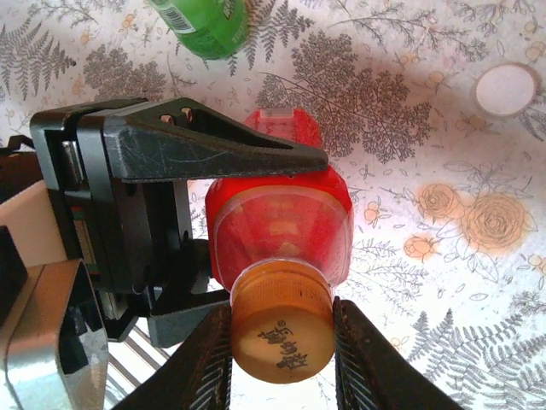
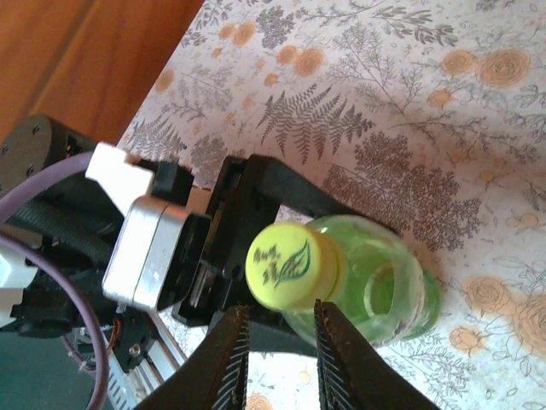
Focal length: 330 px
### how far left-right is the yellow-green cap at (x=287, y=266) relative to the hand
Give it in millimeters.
right by 2 millimetres

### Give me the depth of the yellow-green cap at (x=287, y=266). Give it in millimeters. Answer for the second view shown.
107 millimetres

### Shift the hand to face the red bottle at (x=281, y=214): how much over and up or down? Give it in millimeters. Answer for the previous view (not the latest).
right by 1 millimetre; up by 17 millimetres

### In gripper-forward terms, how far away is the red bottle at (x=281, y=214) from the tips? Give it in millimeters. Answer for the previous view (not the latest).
31 millimetres

